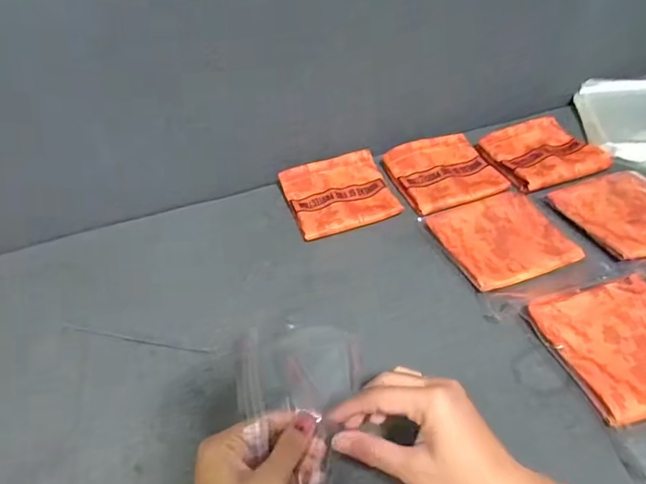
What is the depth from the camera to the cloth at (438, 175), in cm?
61.3
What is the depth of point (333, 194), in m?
0.588
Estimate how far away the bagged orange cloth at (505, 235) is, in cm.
52.4
